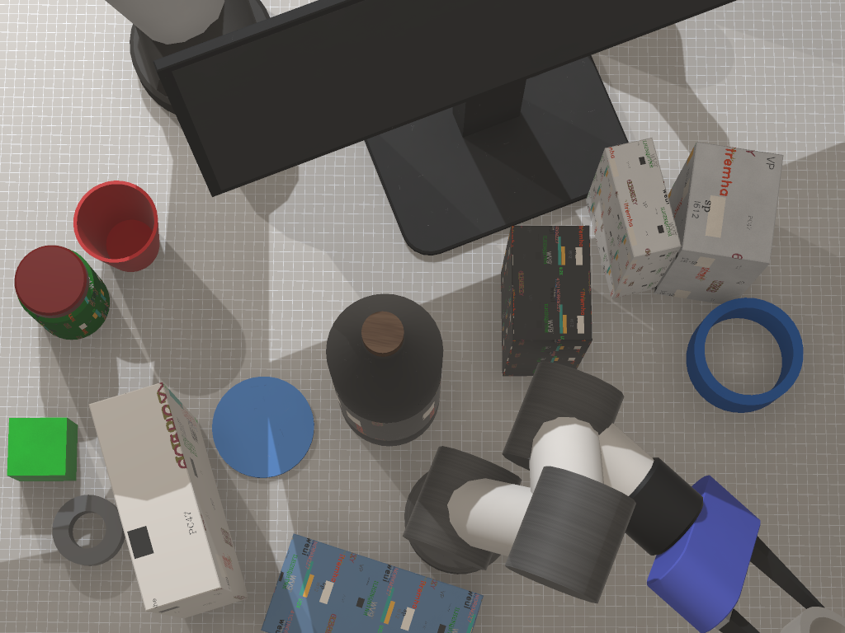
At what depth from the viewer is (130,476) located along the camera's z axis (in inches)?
52.29

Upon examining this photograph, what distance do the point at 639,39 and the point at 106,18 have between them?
48.7 centimetres

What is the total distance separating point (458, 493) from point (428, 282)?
259 mm

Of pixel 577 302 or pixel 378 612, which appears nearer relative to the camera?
pixel 577 302

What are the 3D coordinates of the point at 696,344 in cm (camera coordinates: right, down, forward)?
(23.4, 2.4, 152.3)

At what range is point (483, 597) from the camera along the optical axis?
1.493m

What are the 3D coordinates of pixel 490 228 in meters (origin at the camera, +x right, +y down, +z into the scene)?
(0.060, -0.078, 1.581)

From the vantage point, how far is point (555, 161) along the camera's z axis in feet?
5.228

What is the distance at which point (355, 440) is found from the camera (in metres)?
1.555

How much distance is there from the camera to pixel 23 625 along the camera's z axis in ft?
5.000

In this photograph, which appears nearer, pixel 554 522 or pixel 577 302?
pixel 554 522

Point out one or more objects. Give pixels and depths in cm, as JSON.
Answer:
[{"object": "box", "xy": [545, 297], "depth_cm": 140.0}]

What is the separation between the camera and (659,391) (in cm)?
156.4

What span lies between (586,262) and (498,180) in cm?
21.0

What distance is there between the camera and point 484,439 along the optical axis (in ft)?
5.104

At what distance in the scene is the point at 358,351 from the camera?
128.8 cm

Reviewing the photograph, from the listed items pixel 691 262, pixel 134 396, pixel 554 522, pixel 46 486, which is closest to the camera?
pixel 554 522

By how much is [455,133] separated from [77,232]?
348mm
